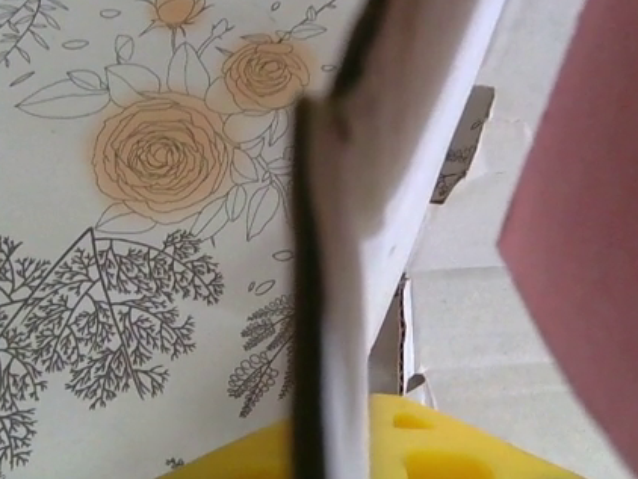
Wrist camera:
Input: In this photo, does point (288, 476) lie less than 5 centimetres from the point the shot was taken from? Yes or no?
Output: No.
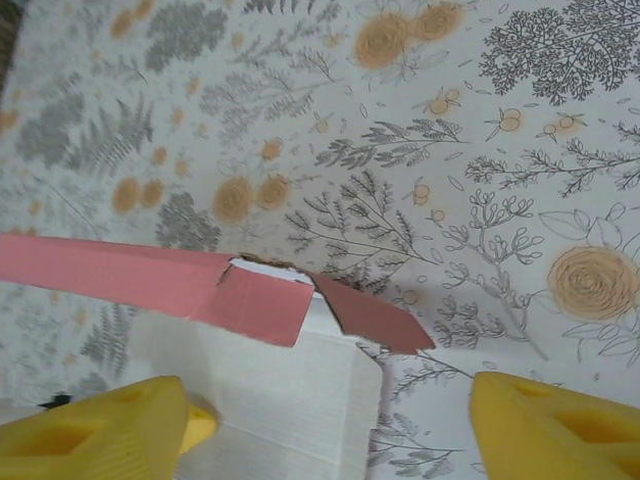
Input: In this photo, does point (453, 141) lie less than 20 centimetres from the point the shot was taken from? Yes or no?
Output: No.
